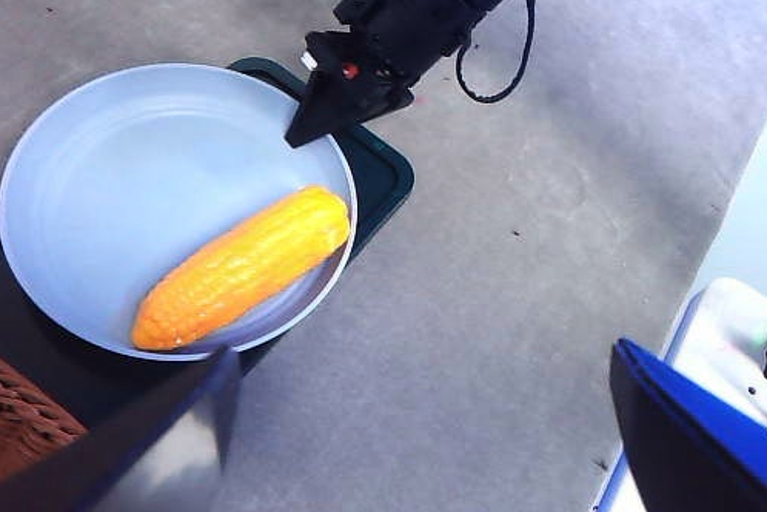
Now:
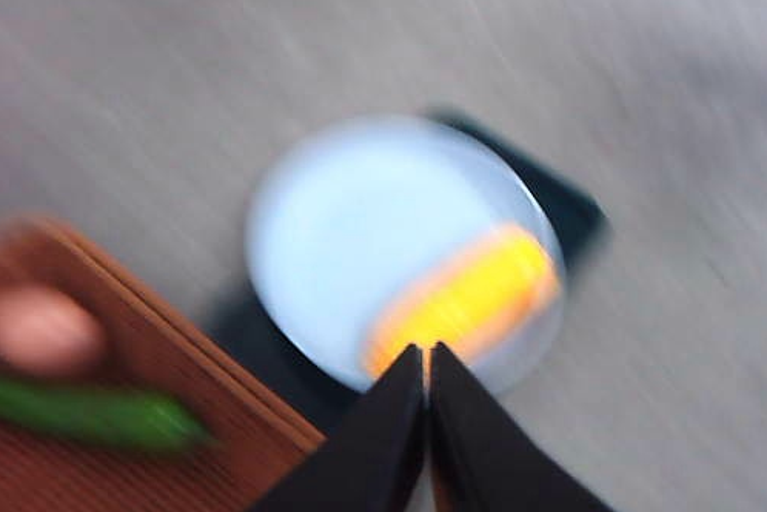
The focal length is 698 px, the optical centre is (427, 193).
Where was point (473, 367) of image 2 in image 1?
[257, 331]
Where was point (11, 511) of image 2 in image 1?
out of view
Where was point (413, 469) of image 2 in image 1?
on the gripper
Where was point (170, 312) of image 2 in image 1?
out of view
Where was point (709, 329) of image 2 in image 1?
[502, 288]
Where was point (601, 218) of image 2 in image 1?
[407, 175]
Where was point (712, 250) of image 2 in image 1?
[512, 211]
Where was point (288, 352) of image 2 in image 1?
[39, 315]
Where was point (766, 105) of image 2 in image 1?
[574, 71]
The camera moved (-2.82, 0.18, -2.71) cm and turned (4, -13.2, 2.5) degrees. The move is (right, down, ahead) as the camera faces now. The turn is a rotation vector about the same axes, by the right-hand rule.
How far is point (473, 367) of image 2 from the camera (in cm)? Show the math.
Same point in image 1: (257, 331)
Lens distortion: small
With the camera's turn undone = (257, 331) rotated by (-4, 13.2, -2.5) degrees = (427, 382)
Parallax in x = 427 - 473 = -46 px
Pixels from centre = 427 - 427 = 0 px
Depth = (focal length * move right - pixels from centre * move ahead) / parallax = (698 * (-2.82) - 0 * (-2.71)) / (-46) = (-1968.36 - 0) / (-46) = -1968.36 / (-46) = 42.8 cm
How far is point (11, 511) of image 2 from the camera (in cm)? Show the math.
Same point in image 1: out of view, so can't triangulate
Estimated depth ~ 37.6 cm
